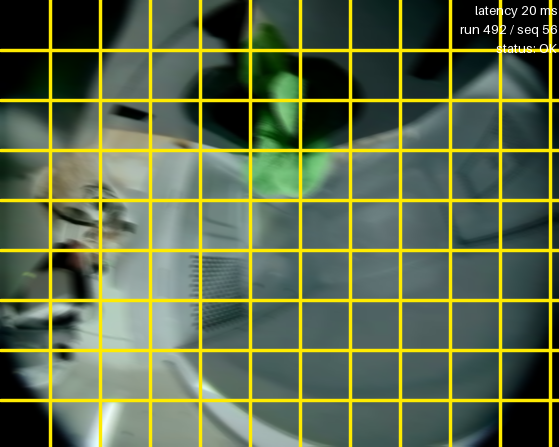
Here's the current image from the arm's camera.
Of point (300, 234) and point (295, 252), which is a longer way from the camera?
point (300, 234)
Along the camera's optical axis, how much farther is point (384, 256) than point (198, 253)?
approx. 113 millimeters
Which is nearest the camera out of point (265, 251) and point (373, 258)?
point (265, 251)
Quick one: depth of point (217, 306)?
approx. 91 millimeters
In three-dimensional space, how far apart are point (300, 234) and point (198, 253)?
approx. 202 millimeters
